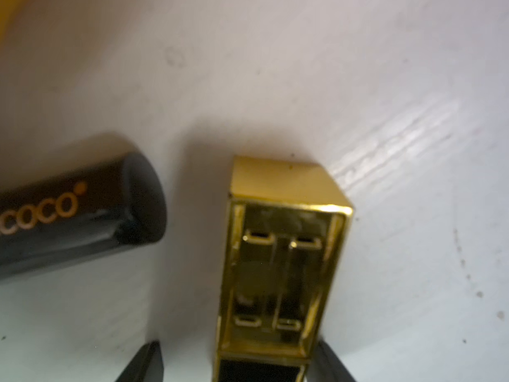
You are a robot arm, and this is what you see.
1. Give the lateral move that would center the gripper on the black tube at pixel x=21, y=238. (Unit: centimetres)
Measured left/right from the fingertips, the black tube at pixel x=21, y=238 sits 4.5 centimetres to the left.
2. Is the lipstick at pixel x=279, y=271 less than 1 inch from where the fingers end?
No
